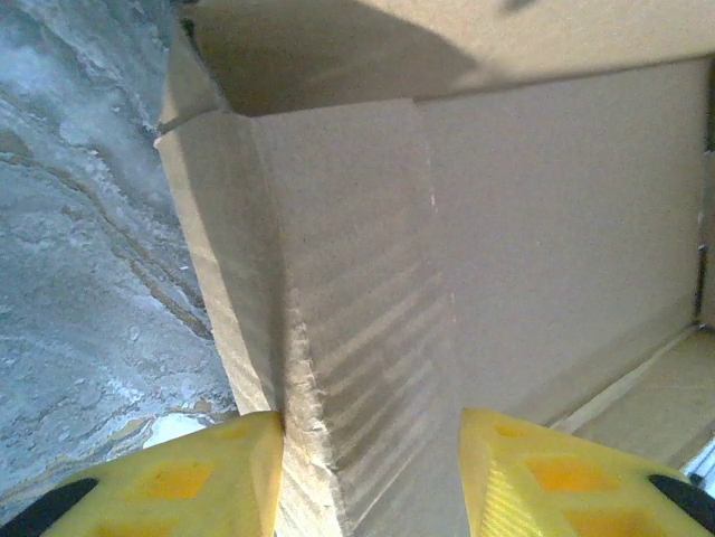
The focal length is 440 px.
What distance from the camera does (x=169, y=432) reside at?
0.132m

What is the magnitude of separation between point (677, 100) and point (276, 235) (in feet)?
0.815

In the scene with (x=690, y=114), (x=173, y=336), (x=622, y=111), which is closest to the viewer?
(x=173, y=336)

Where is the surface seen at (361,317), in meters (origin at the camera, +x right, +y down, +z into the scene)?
(0.000, 0.010, 0.088)

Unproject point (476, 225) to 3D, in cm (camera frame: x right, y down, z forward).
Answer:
(4.3, -1.7, 16.7)

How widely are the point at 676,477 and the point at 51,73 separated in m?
0.144

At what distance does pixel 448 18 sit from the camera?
0.097 meters

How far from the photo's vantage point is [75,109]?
10.4 cm

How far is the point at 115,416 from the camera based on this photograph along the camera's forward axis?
122 millimetres

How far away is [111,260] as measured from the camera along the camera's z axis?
0.115 metres

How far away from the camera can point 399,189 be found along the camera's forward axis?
0.093 meters

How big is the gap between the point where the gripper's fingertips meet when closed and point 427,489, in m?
0.028

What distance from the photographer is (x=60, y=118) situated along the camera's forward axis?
0.338 feet

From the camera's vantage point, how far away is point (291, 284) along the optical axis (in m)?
0.077

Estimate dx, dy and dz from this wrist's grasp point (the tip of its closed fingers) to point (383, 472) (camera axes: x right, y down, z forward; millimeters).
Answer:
(3, 9, 2)

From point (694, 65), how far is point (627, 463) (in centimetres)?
25.1

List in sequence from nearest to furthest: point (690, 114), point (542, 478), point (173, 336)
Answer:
point (542, 478) → point (173, 336) → point (690, 114)

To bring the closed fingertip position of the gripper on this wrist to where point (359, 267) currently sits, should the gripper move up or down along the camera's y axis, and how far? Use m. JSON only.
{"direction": "up", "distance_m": 0.035}

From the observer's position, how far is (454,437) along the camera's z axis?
4.47 inches

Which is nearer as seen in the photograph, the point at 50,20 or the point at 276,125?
the point at 276,125

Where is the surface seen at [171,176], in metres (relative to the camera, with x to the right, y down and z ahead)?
(-0.049, -0.024, 0.111)

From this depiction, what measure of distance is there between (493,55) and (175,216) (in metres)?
0.101

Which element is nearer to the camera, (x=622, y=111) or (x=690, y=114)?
(x=622, y=111)

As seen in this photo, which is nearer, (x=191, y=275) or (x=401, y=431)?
(x=401, y=431)

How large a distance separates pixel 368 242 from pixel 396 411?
0.038 meters

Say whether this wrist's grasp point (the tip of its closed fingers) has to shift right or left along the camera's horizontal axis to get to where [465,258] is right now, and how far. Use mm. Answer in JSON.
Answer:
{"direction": "right", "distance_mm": 38}

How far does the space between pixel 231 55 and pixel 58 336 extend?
83 millimetres
